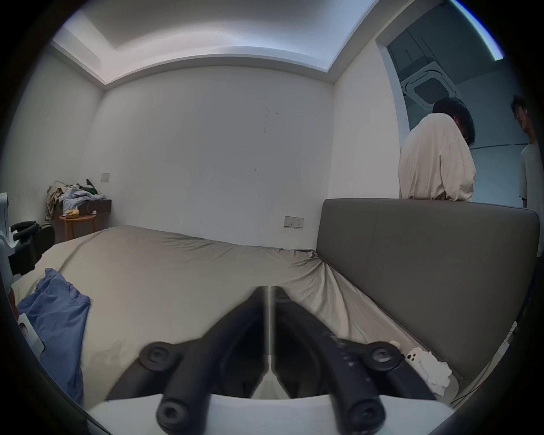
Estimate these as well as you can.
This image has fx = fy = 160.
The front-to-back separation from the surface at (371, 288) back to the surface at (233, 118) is 0.6 meters.
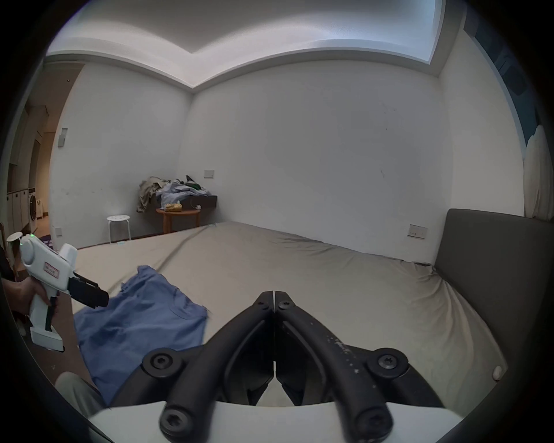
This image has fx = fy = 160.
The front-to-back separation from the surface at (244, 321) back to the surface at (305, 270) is 0.7 meters.
